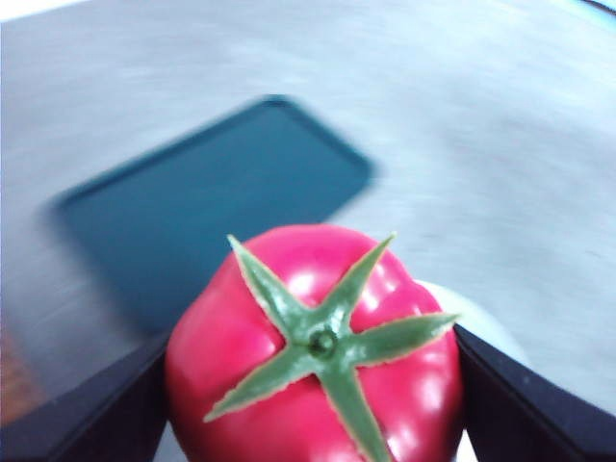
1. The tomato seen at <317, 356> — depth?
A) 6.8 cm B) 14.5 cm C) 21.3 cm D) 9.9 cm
D) 9.9 cm
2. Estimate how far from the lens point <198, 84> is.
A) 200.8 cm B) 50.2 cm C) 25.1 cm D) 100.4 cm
B) 50.2 cm
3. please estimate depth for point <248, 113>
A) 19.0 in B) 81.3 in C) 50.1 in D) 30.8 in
A) 19.0 in
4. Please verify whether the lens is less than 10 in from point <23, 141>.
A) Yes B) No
B) No
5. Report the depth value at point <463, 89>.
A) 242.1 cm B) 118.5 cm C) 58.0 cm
C) 58.0 cm
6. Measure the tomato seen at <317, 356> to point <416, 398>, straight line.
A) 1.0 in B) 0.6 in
A) 1.0 in
